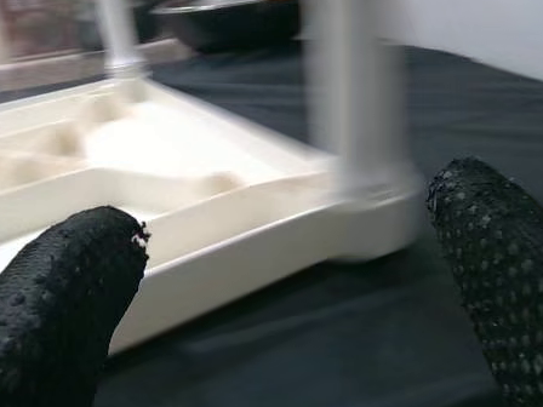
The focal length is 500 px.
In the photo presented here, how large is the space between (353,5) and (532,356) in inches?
6.74

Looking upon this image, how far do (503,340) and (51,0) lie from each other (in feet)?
4.019

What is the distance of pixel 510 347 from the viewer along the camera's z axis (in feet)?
0.247

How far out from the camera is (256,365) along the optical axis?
20.5cm

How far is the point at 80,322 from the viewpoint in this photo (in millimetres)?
72

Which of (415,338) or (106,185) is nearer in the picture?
(415,338)

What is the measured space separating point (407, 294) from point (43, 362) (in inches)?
7.67

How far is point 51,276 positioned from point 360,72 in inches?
7.01

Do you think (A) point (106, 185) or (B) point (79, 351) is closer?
(B) point (79, 351)

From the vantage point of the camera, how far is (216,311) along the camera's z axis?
0.233 m

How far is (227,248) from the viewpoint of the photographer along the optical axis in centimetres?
21.9

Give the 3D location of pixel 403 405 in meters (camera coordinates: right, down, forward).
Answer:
(0.047, 0.071, 0.181)

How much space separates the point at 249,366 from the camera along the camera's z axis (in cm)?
20.4

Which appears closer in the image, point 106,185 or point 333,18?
point 333,18

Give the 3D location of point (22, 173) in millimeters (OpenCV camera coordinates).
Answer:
(-190, -23, 369)

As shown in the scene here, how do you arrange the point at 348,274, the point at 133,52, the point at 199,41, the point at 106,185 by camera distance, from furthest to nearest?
the point at 199,41, the point at 133,52, the point at 106,185, the point at 348,274

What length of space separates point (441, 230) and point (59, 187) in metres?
0.279

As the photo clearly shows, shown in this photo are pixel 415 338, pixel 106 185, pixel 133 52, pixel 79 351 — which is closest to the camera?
pixel 79 351

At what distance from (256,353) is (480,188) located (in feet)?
0.481

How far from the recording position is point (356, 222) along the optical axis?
24.5cm

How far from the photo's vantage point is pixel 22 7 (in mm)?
1065

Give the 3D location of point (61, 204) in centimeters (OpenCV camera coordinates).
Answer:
(-13.7, 0.0, 31.8)

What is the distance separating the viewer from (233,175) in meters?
0.302
